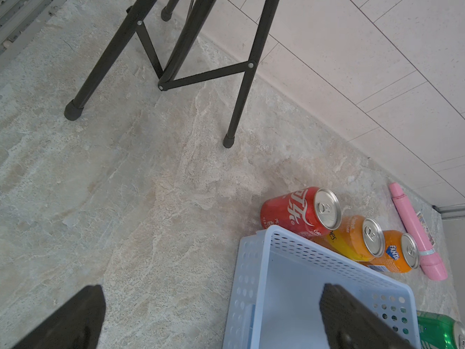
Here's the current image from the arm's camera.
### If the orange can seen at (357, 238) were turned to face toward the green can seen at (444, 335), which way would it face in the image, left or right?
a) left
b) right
b

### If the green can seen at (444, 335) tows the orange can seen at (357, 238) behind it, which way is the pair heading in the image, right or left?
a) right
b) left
a

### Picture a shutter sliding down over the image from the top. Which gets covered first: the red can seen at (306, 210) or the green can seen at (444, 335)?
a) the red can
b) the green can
a

